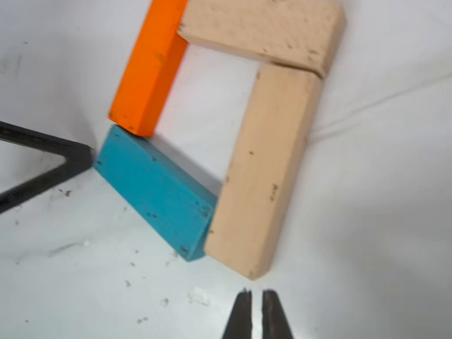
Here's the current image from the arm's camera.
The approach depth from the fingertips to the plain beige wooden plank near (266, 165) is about 5.6 cm.
